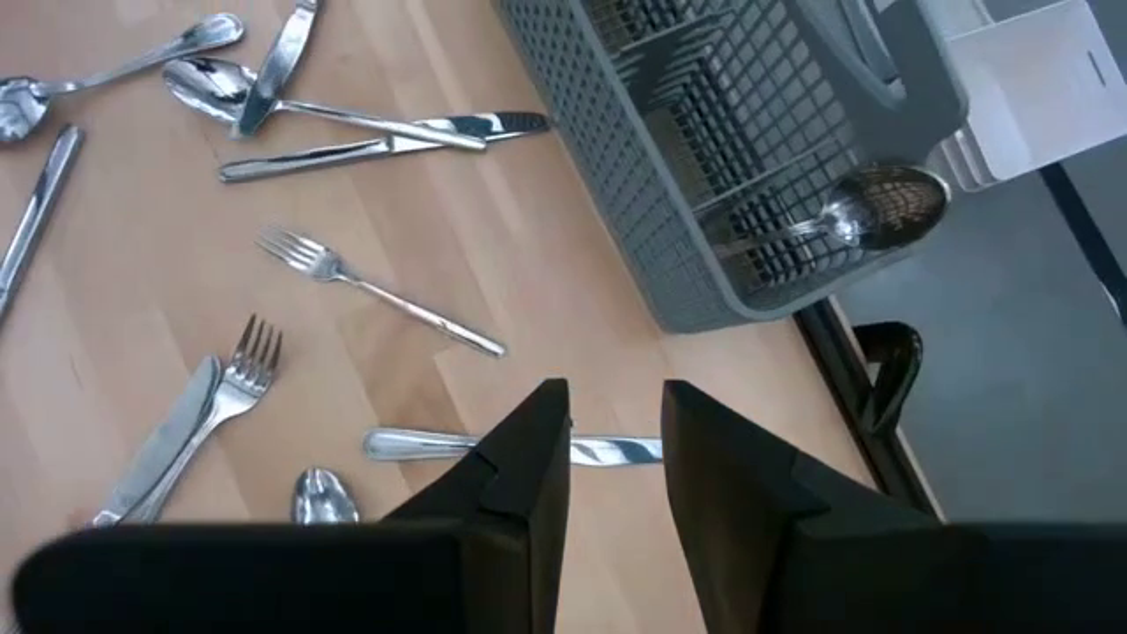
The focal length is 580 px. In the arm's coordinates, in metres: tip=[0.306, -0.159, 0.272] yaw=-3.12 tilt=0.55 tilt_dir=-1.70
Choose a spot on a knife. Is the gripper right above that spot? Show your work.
Knife: at (423, 446)
Going straight down, the gripper lands at: (540, 418)
Gap right in the image ≈ -0.074 m
Gap up in the image ≈ -0.018 m
Image right, in the arm's axes = (cos(yaw), sin(yaw)) = (cos(-3.12), sin(-3.12)) = (-1.000, -0.022)
Image up, in the arm's axes = (-sin(yaw), cos(yaw)) = (0.022, -1.000)
Move = gap right × image right + gap up × image up = -0.074 × (-1.000, -0.022) + (-0.018) × (0.022, -1.000) = (0.074, 0.020) m
New position = tip + move = (0.306, -0.159) + (0.074, 0.020) = (0.380, -0.139) m
Length of the move = √(0.074² + 0.020²) = 0.077 m
Lined up (within 0.02 m)? 0.077 ≥ 0.02, so no
